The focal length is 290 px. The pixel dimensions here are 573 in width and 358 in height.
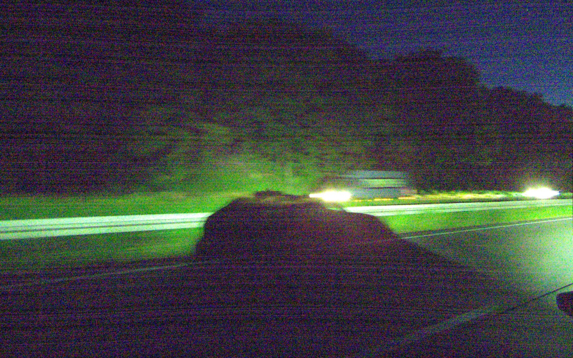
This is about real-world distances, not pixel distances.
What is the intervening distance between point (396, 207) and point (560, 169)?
65.7 m

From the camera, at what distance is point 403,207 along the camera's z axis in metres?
9.44

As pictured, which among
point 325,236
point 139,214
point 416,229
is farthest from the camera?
point 416,229

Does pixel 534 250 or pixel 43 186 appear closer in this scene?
pixel 534 250

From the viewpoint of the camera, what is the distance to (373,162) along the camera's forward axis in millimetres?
34105

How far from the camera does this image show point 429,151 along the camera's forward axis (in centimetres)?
3848

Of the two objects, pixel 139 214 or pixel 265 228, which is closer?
pixel 139 214

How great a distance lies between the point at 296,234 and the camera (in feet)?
25.0

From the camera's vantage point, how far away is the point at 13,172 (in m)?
19.3

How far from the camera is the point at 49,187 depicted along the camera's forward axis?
21602 mm

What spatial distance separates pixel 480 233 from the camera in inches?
347

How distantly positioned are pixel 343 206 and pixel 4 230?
6983 millimetres

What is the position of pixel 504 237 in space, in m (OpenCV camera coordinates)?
(6.06, 1.51, 8.26)

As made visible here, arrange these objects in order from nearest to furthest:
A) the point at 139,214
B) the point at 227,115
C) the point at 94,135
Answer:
1. the point at 139,214
2. the point at 94,135
3. the point at 227,115

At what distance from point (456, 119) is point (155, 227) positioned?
39.7m

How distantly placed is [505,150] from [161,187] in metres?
52.4

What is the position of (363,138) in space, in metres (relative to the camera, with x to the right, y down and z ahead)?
(7.44, -4.03, 29.07)

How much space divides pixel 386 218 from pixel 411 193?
14.2m

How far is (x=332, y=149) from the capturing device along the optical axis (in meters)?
28.9

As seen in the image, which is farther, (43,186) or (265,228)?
(43,186)

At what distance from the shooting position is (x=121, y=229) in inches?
218

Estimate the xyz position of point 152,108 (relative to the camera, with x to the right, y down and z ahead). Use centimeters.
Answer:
(-939, -482, 2023)

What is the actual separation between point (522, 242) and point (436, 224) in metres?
2.55
